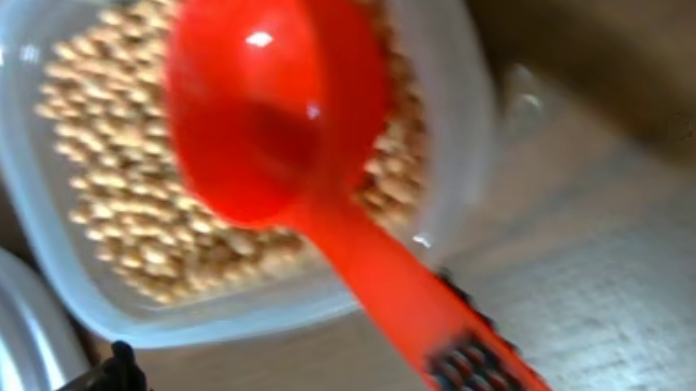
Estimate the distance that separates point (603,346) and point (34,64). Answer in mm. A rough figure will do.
205 mm.
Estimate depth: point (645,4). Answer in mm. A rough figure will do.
148 mm.
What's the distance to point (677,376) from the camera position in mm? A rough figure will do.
165 mm.
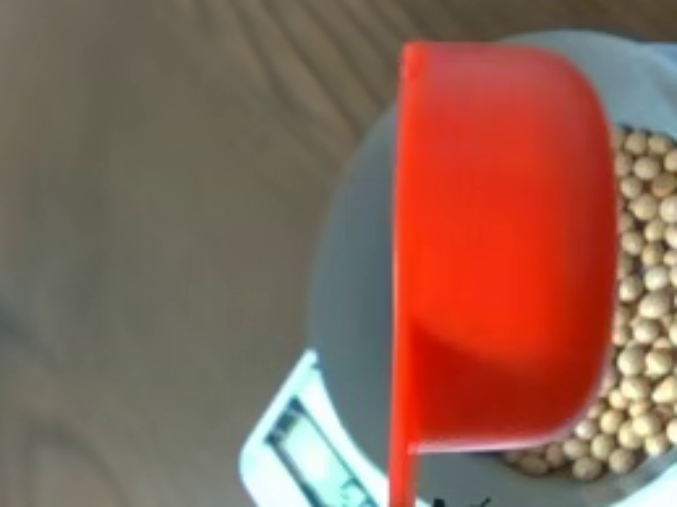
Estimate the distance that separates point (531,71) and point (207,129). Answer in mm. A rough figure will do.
302 mm.
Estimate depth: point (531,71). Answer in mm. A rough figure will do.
118 mm.
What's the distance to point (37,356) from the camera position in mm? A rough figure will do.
452 mm.
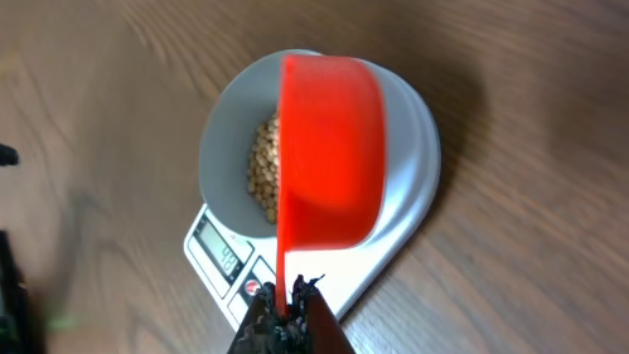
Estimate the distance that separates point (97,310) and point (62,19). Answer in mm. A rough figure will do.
522 mm.
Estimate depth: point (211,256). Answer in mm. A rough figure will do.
338 mm.
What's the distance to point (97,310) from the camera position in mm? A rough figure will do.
430 mm.
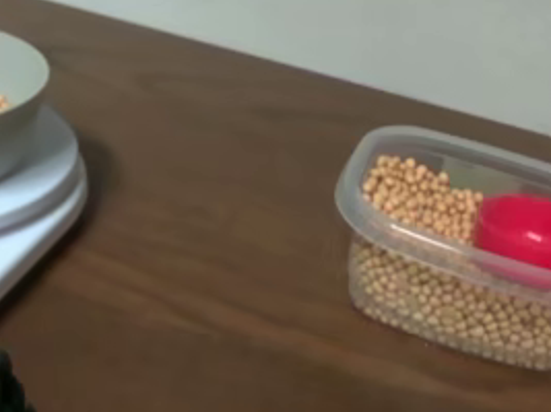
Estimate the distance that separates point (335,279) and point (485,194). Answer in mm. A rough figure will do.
102 mm.
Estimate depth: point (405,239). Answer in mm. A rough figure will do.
300 mm.
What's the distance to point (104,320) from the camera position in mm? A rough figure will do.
331 mm.
